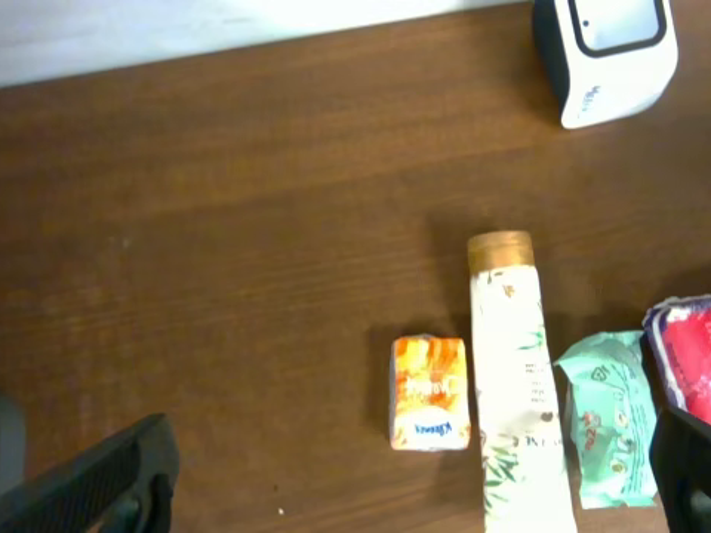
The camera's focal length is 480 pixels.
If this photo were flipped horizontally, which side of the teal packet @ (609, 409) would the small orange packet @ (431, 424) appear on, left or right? Right.
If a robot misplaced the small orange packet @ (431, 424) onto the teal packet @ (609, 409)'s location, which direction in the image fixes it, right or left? Left.
